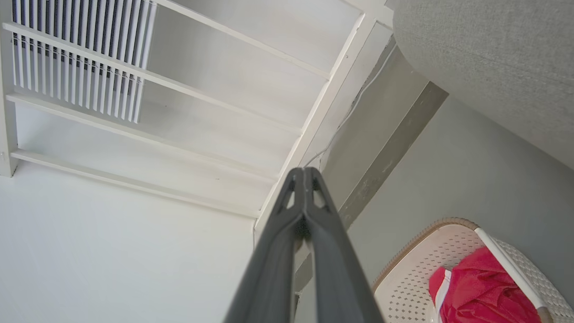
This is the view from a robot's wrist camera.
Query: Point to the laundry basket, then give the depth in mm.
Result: <410, 291>, 478 mm
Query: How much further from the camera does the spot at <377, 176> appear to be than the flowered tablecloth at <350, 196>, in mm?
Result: no flowered tablecloth in this image
